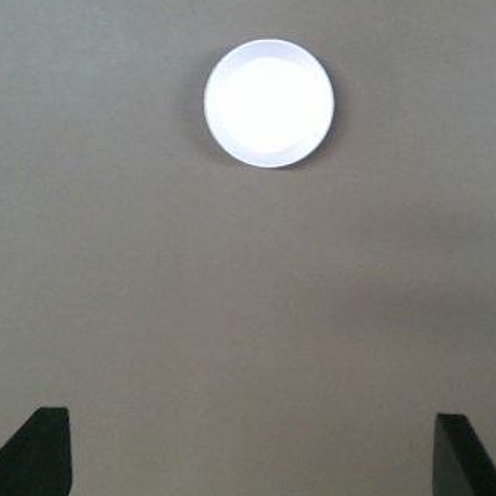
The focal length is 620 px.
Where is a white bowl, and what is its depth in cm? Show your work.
Location: (267, 90)
Endpoints: (204, 102), (334, 102)
Span in the image = 334 - 204 = 130 px
Actual span ~ 12.7 cm
Distance = focal length * actual span / span in the image = 620 * 12.7 / 130 = 60.6 cm
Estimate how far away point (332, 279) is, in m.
0.652
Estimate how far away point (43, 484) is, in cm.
13.6
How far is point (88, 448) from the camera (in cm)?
67.5
